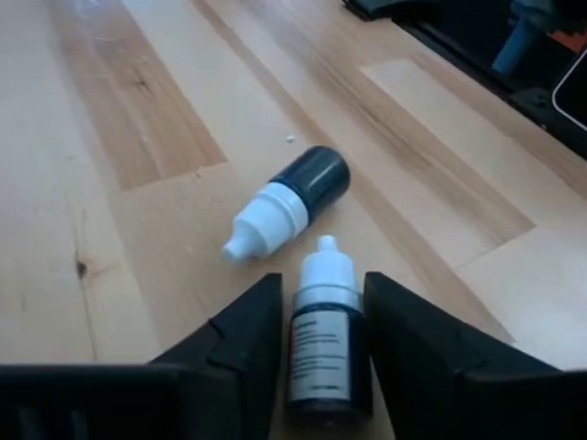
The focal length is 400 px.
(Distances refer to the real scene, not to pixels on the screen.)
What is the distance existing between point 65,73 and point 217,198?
0.318ft

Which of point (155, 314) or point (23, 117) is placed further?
point (23, 117)

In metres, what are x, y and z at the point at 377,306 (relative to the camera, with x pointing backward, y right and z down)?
(-0.092, 0.019, 0.020)

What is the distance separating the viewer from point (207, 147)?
149 millimetres

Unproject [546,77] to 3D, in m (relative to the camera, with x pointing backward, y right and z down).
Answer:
(-0.209, 0.133, -0.075)

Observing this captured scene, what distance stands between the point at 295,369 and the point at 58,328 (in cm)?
6.2

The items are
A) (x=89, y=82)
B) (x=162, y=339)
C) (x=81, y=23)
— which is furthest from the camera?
(x=81, y=23)

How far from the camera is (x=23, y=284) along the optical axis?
0.347 feet

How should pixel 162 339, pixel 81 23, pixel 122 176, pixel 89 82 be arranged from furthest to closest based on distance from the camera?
pixel 81 23
pixel 89 82
pixel 122 176
pixel 162 339

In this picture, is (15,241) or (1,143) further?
(1,143)

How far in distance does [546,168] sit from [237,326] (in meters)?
0.15

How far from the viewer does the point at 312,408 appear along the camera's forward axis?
8.1cm

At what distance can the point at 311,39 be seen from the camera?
0.696 feet

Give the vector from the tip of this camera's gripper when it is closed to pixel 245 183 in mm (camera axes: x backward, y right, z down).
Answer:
(-30, -26, -33)

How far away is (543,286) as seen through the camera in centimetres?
12.6

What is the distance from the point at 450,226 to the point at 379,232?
2.7 cm

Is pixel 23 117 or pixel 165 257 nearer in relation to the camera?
pixel 165 257

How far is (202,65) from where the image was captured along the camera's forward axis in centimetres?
18.4

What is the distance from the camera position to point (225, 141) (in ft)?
0.50

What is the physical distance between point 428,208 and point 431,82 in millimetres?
88

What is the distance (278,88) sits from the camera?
179 mm

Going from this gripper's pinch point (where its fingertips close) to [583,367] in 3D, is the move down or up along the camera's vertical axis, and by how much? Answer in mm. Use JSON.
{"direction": "down", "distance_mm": 22}

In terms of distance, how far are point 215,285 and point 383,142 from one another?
9.3 cm

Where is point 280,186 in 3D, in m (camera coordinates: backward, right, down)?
(-0.117, -0.004, -0.010)

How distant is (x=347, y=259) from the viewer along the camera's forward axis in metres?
0.11

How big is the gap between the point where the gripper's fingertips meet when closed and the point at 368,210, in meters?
0.04

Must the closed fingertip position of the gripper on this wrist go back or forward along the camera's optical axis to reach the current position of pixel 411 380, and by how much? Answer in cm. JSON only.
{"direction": "back", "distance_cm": 3.4}
